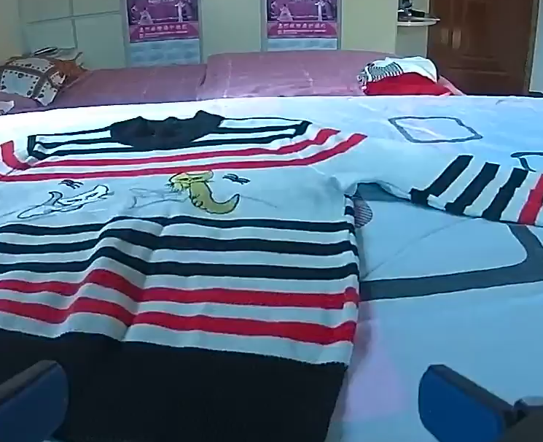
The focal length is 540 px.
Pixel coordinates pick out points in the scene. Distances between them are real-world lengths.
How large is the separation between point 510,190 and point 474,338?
0.870ft

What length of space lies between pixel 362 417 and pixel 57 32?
119.19 inches

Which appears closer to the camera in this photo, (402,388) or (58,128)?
(402,388)

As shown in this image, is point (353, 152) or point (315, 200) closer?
point (315, 200)

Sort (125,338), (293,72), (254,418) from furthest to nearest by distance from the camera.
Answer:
(293,72) → (125,338) → (254,418)

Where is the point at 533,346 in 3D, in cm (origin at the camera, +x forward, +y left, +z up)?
(35.5, -19.0, -8.8)

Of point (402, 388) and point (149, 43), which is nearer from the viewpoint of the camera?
point (402, 388)

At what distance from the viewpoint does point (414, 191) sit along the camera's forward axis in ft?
1.843

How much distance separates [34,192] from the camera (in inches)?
22.89

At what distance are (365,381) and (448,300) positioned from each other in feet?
0.379

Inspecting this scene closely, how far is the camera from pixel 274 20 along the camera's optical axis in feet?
9.558

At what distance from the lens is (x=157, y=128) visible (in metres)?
0.746

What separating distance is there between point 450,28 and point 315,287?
11.635 ft

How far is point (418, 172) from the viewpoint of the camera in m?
0.616

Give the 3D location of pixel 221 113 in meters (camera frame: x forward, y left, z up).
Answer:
(0.820, 0.076, 0.165)

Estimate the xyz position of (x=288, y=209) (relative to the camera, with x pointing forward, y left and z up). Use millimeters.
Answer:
(523, -17, 11)

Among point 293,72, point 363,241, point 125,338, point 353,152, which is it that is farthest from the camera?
point 293,72

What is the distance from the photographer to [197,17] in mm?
2857

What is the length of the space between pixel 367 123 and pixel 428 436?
555 mm

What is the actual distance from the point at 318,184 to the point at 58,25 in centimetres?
274.8

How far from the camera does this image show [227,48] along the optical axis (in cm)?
296.3

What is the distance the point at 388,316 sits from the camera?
391mm

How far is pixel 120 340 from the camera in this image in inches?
14.19
